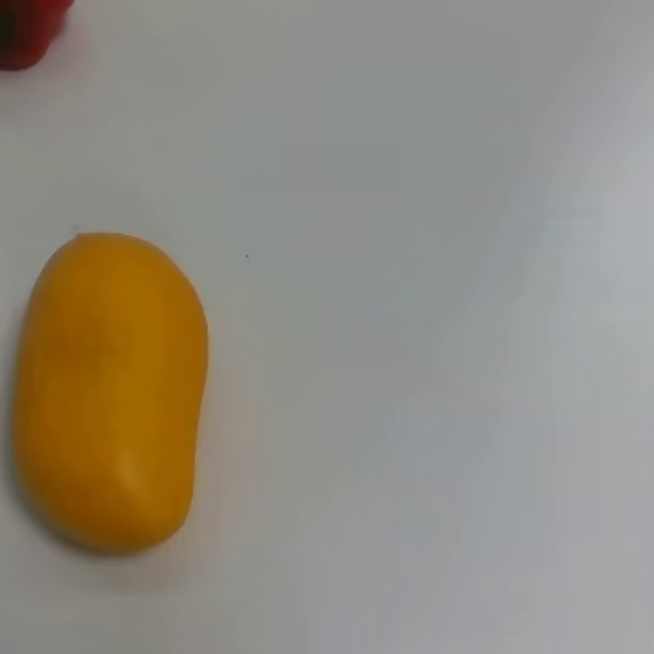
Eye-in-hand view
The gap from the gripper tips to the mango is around 274 mm.
